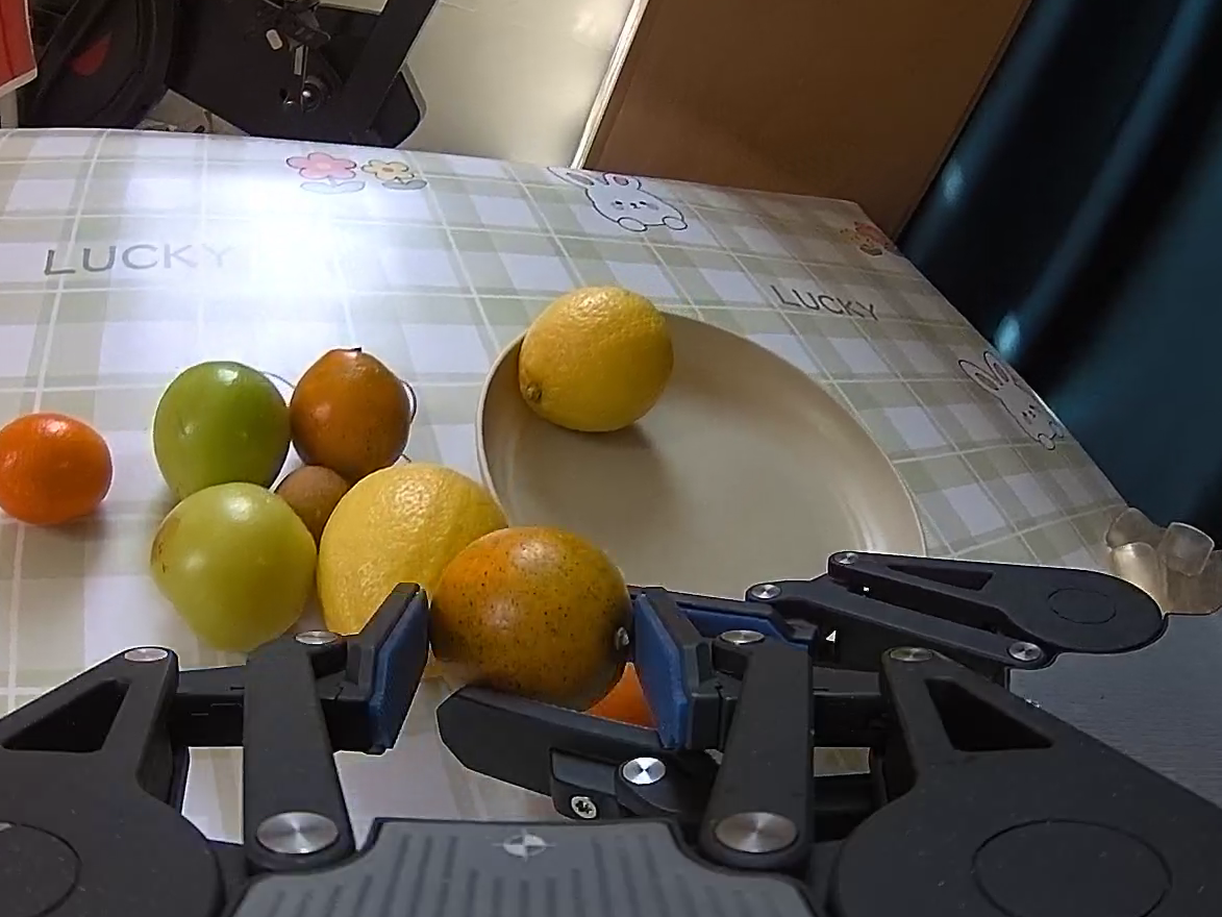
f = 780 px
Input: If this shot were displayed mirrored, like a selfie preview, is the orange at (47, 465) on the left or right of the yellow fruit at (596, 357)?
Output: right
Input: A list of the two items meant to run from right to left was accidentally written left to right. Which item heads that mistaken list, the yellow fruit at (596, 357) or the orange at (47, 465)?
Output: the orange
